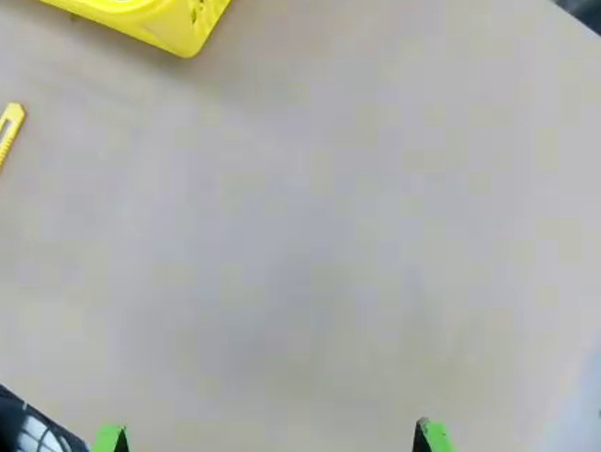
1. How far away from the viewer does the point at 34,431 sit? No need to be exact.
57 centimeters
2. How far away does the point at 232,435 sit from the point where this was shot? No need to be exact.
43 centimeters
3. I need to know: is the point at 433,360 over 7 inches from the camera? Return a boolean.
true
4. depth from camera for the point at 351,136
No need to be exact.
43 centimeters
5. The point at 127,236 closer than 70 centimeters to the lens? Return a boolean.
true
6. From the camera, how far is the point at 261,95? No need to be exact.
44 centimeters
